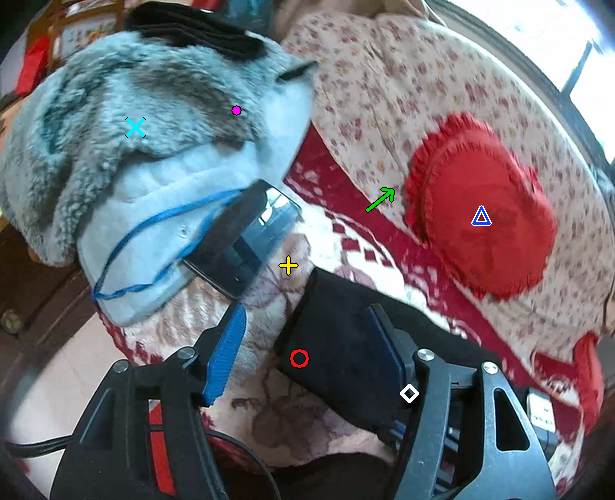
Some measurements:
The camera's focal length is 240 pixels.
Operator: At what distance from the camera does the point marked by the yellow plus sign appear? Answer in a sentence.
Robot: The z-distance from the camera to the point marked by the yellow plus sign is 26.3cm.
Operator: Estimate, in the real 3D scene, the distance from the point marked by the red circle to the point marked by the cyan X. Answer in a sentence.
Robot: Measured in 3D, the distance from the point marked by the red circle to the point marked by the cyan X is 24.9cm.
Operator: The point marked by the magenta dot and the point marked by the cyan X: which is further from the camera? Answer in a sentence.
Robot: Between the point marked by the magenta dot and the point marked by the cyan X, the greater distance from the camera belongs to the point marked by the magenta dot.
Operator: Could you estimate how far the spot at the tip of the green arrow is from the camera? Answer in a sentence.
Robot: Seen from the camera, the spot at the tip of the green arrow lies at a depth of 51.7cm.
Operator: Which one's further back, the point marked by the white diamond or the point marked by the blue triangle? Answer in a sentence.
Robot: From the camera's viewpoint, the farther of the point marked by the white diamond and the point marked by the blue triangle is the point marked by the blue triangle.
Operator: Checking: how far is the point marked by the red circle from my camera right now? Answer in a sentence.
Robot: The point marked by the red circle lies at roughly 18.9cm from the camera.
